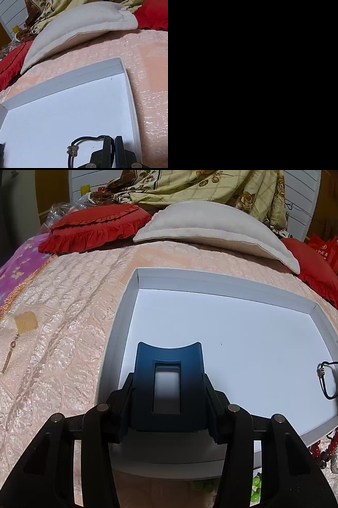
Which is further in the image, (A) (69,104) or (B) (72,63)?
(B) (72,63)

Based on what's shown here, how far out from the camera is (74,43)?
395mm

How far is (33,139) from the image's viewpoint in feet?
0.67

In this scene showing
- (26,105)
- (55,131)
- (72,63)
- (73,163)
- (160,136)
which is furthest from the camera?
(72,63)

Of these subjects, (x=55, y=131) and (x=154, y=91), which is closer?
(x=154, y=91)

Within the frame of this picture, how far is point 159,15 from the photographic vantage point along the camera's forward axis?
30.3 centimetres

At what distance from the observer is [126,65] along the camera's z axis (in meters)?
0.23

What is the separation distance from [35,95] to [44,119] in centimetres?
8.0

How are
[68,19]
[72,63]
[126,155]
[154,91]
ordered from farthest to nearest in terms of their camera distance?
[68,19], [72,63], [154,91], [126,155]

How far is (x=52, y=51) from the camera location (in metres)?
0.42

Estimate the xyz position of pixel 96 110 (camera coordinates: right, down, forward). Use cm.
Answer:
(1.8, 3.8, 18.6)

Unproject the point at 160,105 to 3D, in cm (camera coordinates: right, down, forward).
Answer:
(9.4, 2.4, 14.4)

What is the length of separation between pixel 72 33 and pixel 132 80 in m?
0.24

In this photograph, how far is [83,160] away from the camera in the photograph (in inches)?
5.44

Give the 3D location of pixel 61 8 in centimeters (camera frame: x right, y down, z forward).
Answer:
(-18.1, -54.0, 84.5)

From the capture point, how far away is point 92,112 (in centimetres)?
18.8

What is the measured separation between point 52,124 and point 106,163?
150mm

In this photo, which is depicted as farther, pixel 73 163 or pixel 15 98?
pixel 15 98

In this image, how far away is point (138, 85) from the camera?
187 mm

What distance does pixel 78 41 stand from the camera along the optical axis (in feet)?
1.27

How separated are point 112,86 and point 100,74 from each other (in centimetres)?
3.5

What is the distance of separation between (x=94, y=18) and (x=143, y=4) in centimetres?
22.6

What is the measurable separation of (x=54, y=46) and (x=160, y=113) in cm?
35.8
